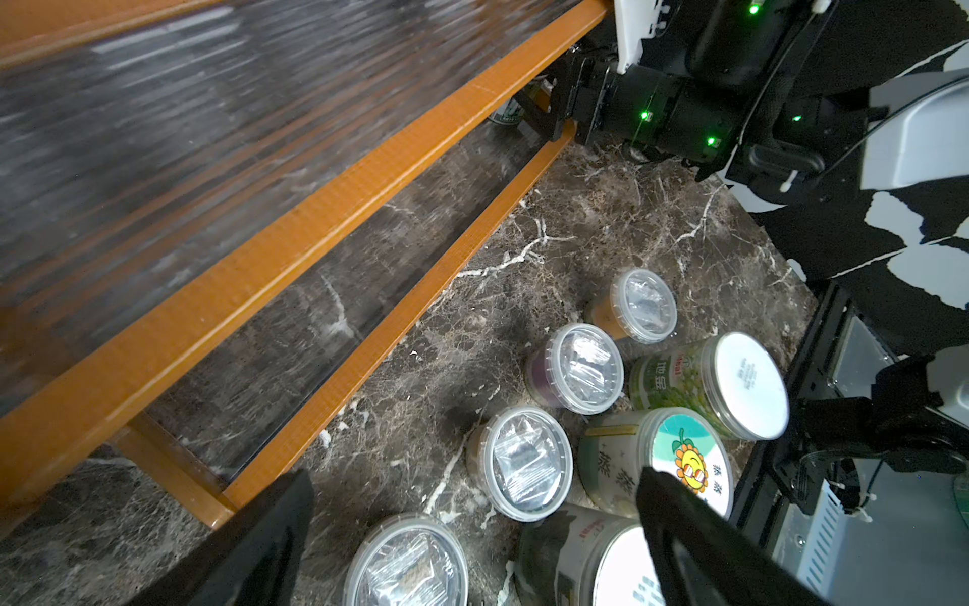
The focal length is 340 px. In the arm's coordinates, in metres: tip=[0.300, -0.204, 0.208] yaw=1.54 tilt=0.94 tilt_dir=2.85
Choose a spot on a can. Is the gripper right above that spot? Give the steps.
Can: pixel (718, 375)
Spot straight below the gripper: (391, 468)
Gap right in the image ≈ 0.247 m
Gap up in the image ≈ 0.065 m
Image right, in the arm's axes = (cos(yaw), sin(yaw)) = (cos(1.54), sin(1.54)) = (0.031, 1.000)
Image up, in the arm's axes = (-sin(yaw), cos(yaw)) = (-1.000, 0.031)
Move = gap right * image right + gap up * image up = 0.247 * (0.031, 1.000) + 0.065 * (-1.000, 0.031) = (-0.057, 0.249) m
Goal = tip + move = (0.300, -0.204) + (-0.057, 0.249) = (0.243, 0.045) m
Distance to move = sqrt((-0.057)^2 + 0.249^2) = 0.255 m
Lined up (within 0.02 m)? 0.255 >= 0.02, so no
